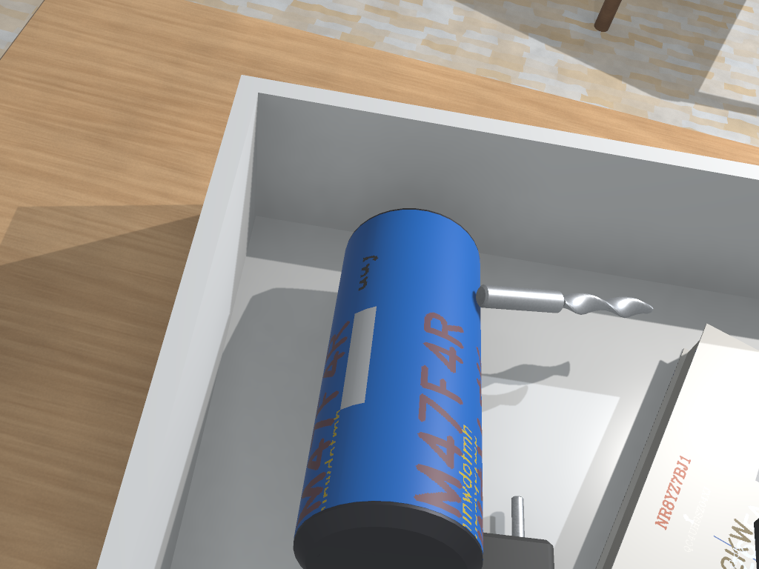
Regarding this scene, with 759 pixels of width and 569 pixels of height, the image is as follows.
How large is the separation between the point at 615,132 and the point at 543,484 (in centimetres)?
20.2

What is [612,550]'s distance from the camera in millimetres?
286

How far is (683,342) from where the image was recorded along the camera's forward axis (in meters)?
0.347

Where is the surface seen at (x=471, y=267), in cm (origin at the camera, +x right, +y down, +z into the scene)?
(3.3, -0.6, 29.4)

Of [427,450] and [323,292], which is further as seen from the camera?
[323,292]

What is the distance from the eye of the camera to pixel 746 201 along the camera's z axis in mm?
314

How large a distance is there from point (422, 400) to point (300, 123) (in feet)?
0.408

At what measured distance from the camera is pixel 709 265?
1.146 feet

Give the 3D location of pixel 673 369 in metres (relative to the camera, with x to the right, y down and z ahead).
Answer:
(0.123, 0.035, 0.338)

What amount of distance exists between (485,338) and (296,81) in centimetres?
16.8

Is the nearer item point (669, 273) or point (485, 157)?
point (485, 157)

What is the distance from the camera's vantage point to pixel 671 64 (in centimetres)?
147.6

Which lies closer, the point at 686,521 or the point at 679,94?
the point at 686,521

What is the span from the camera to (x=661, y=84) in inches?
56.71

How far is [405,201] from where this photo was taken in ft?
1.099

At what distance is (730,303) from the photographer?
0.362 metres

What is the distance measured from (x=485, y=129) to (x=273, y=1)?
1.224 m
